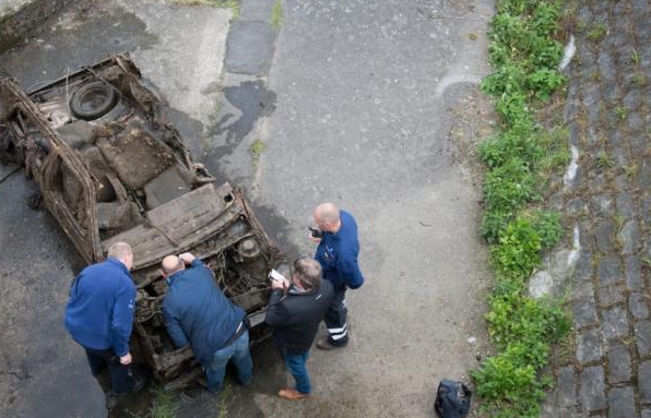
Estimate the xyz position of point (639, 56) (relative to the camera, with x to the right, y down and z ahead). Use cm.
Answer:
(435, -212, 928)

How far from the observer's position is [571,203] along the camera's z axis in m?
8.52

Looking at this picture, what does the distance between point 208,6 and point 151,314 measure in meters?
6.78

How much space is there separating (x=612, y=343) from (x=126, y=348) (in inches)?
197

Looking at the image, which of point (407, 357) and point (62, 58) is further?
point (62, 58)

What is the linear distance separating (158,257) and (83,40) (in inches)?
223

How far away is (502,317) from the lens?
305 inches

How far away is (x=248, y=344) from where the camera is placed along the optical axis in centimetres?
685

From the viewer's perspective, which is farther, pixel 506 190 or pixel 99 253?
pixel 506 190

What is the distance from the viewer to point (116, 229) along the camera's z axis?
7.34 meters

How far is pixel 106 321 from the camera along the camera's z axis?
613 centimetres

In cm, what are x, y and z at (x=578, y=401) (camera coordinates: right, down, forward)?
(267, 203, 702)

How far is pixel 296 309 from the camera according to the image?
608 cm

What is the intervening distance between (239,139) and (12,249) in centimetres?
332

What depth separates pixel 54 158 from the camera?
24.6 feet

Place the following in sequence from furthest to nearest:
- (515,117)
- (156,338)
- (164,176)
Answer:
(515,117), (164,176), (156,338)

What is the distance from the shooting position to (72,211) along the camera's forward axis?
7680mm

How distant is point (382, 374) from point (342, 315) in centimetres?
84

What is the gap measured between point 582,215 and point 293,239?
362 centimetres

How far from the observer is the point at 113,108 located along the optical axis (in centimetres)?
864

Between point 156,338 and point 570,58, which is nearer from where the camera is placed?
point 156,338

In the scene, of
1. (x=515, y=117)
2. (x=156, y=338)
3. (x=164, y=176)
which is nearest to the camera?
(x=156, y=338)

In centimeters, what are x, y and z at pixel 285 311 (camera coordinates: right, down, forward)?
(-36, 93, 610)
